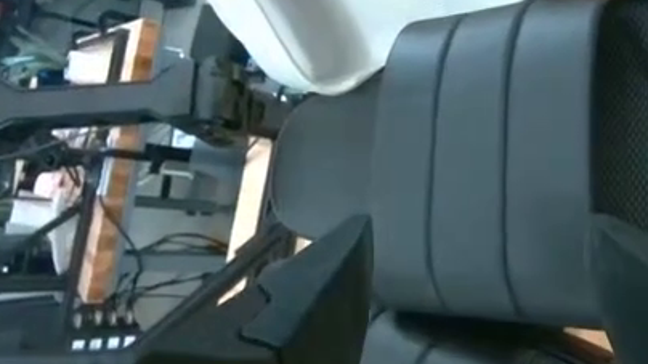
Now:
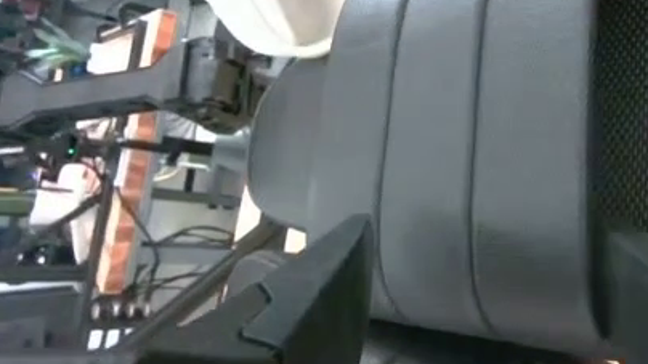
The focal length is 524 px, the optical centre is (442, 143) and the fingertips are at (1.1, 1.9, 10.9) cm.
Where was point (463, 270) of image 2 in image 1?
[498, 268]
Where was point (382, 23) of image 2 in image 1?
[423, 80]
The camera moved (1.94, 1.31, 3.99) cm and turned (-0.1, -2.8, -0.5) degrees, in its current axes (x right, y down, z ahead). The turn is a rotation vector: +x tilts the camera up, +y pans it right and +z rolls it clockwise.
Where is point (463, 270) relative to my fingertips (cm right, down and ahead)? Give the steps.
In image 1: (498, 268)
Lens distortion: small
Corrected for the turn = (498, 268) rotated by (0.1, 2.8, 0.5) degrees = (523, 268)
Parallax in x = 523 - 463 = 60 px
Pixels from centre = 523 - 442 = 81 px
Depth = (focal length · move right - pixels from centre · move ahead) / parallax = (524 · 1.94 - 81 · 3.99) / 60 = (1016.56 - 323.19) / 60 = 693.37 / 60 = 11.6 cm
Right of the camera = (x - centre x) · depth / focal length = (463 - 442) · 11.6 / 524 = 0.5 cm
Down from the camera = (y - centre y) · depth / focal length = (270 - 143) · 11.6 / 524 = 2.8 cm
Offset = (right, down, depth) - fingertips = (0.5, 2.8, 11.6) - (1.1, 1.9, 10.9) = (-0.6, 0.9, 0.7) cm
Between the fingers? maybe
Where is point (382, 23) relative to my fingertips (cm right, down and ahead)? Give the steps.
In image 1: (423, 80)
Lens distortion: small
Corrected for the turn = (423, 80) rotated by (0.1, 2.8, 0.5) degrees = (449, 79)
Parallax in x = 449 - 382 = 67 px
Pixels from centre = 449 - 442 = 7 px
Depth = (focal length · move right - pixels from centre · move ahead) / parallax = (524 · 1.94 - 7 · 3.99) / 67 = (1016.56 - 27.93) / 67 = 988.63 / 67 = 14.8 cm
Right of the camera = (x - centre x) · depth / focal length = (382 - 442) · 14.8 / 524 = -1.7 cm
Down from the camera = (y - centre y) · depth / focal length = (23 - 143) · 14.8 / 524 = -3.4 cm
Offset = (right, down, depth) - fingertips = (-1.7, -3.4, 14.8) - (1.1, 1.9, 10.9) = (-2.8, -5.3, 3.9) cm
Between the fingers? no
